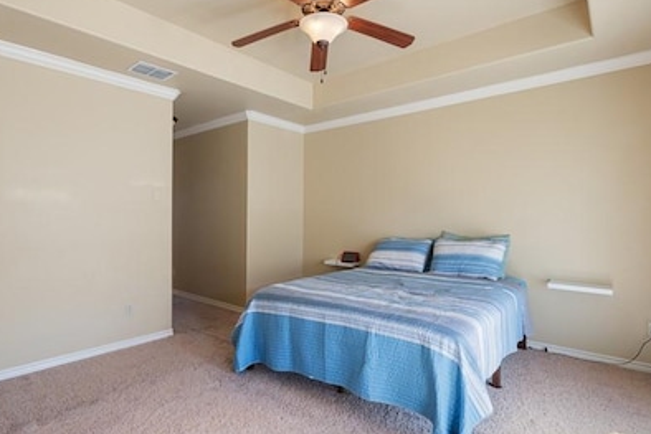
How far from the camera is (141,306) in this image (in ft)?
11.9

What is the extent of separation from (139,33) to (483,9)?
8.48 feet

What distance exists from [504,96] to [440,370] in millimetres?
2891

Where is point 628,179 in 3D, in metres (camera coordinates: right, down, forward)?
(2.35, -0.30, 3.48)

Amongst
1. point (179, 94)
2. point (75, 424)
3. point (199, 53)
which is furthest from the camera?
point (179, 94)

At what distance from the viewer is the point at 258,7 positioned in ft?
9.60

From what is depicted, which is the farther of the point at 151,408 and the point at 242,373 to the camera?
the point at 242,373

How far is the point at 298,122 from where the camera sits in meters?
5.25

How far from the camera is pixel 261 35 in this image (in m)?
2.61

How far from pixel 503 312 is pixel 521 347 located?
120 centimetres

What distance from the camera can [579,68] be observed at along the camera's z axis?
366 centimetres

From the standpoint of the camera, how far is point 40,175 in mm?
2894

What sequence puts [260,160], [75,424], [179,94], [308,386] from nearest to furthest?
1. [75,424]
2. [308,386]
3. [179,94]
4. [260,160]

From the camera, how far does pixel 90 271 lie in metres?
3.23

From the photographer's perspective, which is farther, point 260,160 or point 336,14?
point 260,160

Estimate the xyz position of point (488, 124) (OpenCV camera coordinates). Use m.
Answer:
(1.52, -0.89, 4.08)

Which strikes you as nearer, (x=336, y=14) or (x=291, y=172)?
(x=336, y=14)

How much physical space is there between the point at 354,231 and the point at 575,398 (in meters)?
2.68

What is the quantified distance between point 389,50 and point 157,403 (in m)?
3.46

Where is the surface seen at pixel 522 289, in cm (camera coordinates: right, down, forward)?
(161, 61, 356)

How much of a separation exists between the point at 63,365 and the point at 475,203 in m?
3.97

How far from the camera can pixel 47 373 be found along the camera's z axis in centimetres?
279

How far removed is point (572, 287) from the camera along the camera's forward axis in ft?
11.6
